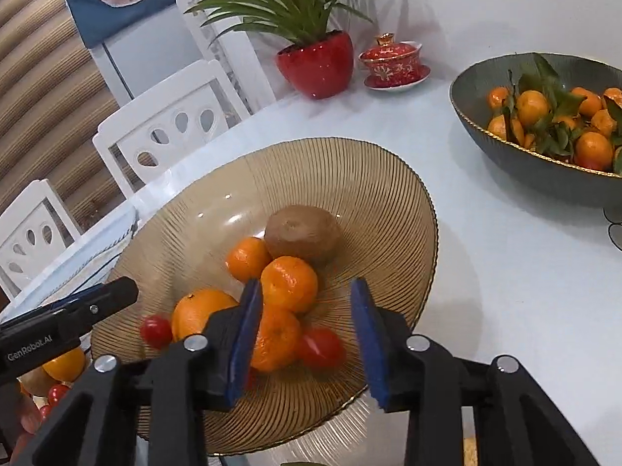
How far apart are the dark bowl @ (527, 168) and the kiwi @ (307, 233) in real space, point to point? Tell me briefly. ~17.3 cm
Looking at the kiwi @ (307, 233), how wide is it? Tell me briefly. Something like 4.2 cm.
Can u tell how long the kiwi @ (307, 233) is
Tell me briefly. around 6.0 cm
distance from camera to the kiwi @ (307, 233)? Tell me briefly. I'd say 22.9 cm.
